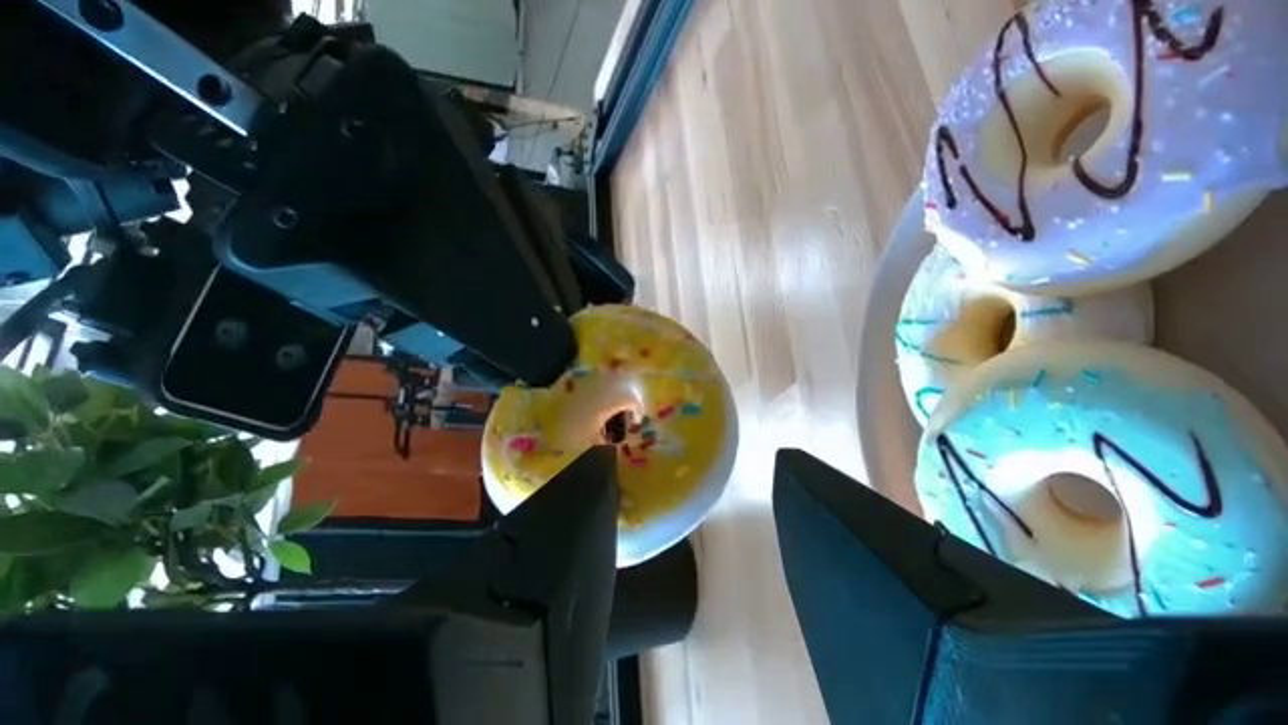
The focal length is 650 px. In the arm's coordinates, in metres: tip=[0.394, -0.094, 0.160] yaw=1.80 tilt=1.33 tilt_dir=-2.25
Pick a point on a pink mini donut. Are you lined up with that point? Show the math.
Pink mini donut: pixel (1107, 158)
Going straight down, the gripper lands at: (1151, 543)
Gap right in the image: about 0.035 m (measured parallel to the ground, though from here the point appears left of the landing spot)
Gap up in the image: about 0.078 m
Image right, in the arm's axes = (cos(yaw), sin(yaw)) = (cos(1.80), sin(1.80)) = (-0.227, 0.974)
Image up, in the arm's axes = (-sin(yaw), cos(yaw)) = (-0.974, -0.227)
Move = gap right * image right + gap up * image up = 0.035 * (-0.227, 0.974) + 0.078 * (-0.974, -0.227) = (-0.084, 0.016) m
New position = tip + move = (0.394, -0.094) + (-0.084, 0.016) = (0.310, -0.078) m
Distance to move = sqrt((-0.084)^2 + 0.016^2) = 0.086 m
Lined up (within 0.02 m)? 0.086 >= 0.02, so no
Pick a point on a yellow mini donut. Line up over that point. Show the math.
Yellow mini donut: pixel (640, 399)
Going straight down, the gripper lands at: (1151, 543)
Gap right in the image: about -0.010 m
Gap up in the image: about 0.019 m
Image right, in the arm's axes = (cos(yaw), sin(yaw)) = (cos(1.80), sin(1.80)) = (-0.227, 0.974)
Image up, in the arm's axes = (-sin(yaw), cos(yaw)) = (-0.974, -0.227)
Move = gap right * image right + gap up * image up = -0.010 * (-0.227, 0.974) + 0.019 * (-0.974, -0.227) = (-0.016, -0.014) m
New position = tip + move = (0.394, -0.094) + (-0.016, -0.014) = (0.378, -0.108) m
Distance to move = sqrt((-0.016)^2 + (-0.014)^2) = 0.021 m
Lined up already (within 0.02 m)? 0.021 >= 0.02, so no
